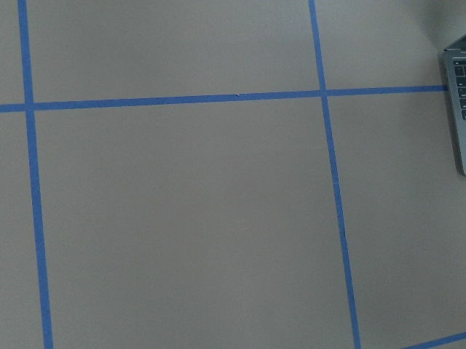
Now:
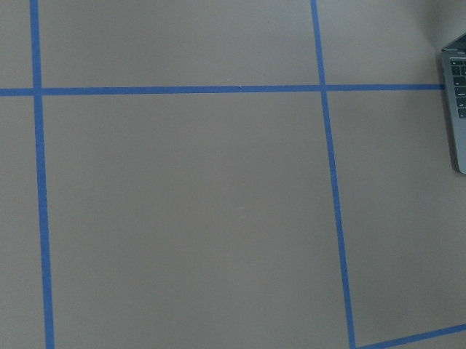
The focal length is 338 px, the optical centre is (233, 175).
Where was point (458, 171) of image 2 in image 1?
[462, 173]
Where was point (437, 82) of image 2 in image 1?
[440, 83]
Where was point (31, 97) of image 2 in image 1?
[23, 113]
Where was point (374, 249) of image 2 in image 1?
[379, 256]
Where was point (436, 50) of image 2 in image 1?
[438, 50]
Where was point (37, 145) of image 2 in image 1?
[31, 162]
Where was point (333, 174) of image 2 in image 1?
[336, 182]
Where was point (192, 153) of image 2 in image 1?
[191, 164]
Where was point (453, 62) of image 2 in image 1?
[456, 62]
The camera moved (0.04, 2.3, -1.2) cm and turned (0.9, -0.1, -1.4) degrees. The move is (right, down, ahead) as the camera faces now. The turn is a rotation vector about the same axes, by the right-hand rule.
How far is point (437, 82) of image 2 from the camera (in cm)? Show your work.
In image 1: (440, 83)
Lens distortion: small
Corrected for the turn = (440, 83) rotated by (-0.9, 0.1, 1.4) degrees = (442, 94)
Shift in y = 94 − 82 = 12 px
Pixels from centre = 94 − 175 = -81 px
Depth = (focal length × move down − pixels from centre × move ahead) / shift = (338 × 2.3 − (-81) × (-1.2)) / 12 = (777.4 − 97.2) / 12 = 680.2 / 12 = 56.7 cm
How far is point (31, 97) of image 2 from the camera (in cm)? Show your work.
In image 1: (23, 113)
Lens distortion: small
Corrected for the turn = (23, 113) rotated by (-0.9, 0.1, 1.4) degrees = (26, 113)
Shift in y = 113 − 97 = 16 px
Pixels from centre = 113 − 175 = -62 px
Depth = (focal length × move down − pixels from centre × move ahead) / shift = (338 × 2.3 − (-62) × (-1.2)) / 16 = (777.4 − 74.4) / 16 = 703 / 16 = 43.9 cm
